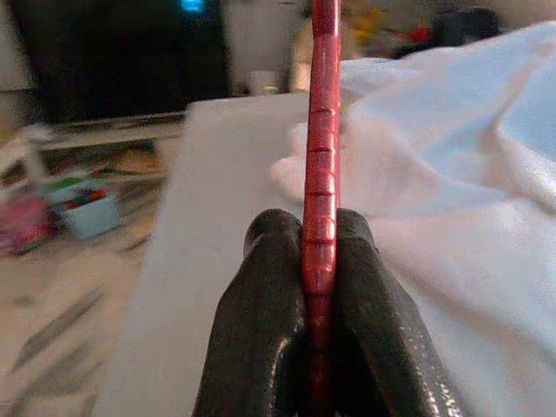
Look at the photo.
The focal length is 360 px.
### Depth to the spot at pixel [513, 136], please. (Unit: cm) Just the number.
22.5

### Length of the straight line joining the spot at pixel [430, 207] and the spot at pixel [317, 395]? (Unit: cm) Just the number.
19.7

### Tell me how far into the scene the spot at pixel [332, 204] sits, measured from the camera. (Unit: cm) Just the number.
7.3

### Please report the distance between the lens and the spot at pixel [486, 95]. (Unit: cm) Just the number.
22.2

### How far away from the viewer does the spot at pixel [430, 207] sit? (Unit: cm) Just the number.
23.4

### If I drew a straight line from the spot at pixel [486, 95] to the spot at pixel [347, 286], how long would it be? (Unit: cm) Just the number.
21.5

